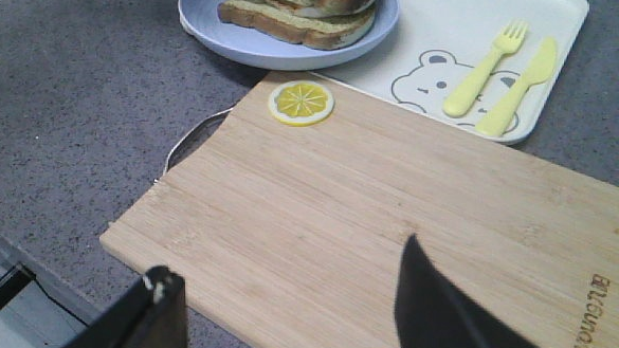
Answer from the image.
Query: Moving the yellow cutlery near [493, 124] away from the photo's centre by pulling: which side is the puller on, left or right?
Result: right
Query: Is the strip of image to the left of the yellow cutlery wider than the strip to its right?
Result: yes
